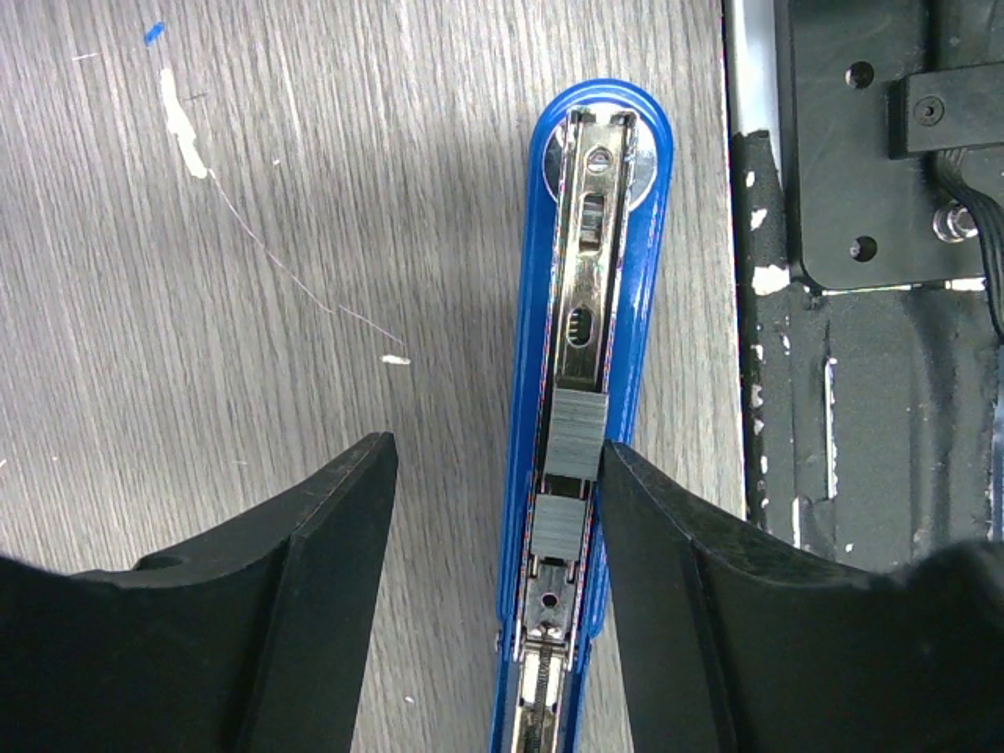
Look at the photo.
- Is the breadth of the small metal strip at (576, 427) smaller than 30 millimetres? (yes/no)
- Yes.
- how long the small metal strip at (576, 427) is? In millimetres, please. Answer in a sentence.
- The estimated length of the small metal strip at (576, 427) is 21 millimetres.
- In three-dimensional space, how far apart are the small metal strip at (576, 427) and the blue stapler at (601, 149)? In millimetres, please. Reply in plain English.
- Straight-line distance, the small metal strip at (576, 427) to the blue stapler at (601, 149): 63 millimetres.
